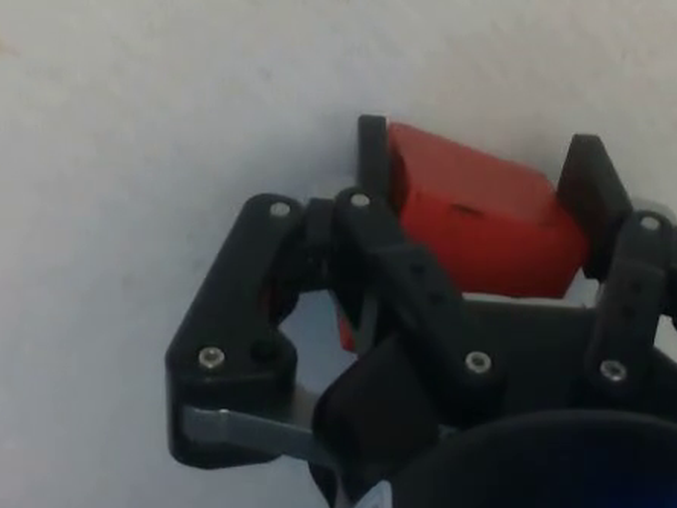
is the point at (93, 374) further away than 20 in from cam nope
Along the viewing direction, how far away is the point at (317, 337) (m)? 0.305
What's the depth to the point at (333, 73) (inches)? 10.4
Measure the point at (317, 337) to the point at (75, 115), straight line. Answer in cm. 10.2
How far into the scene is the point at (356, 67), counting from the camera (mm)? 264
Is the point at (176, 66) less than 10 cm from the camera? nope
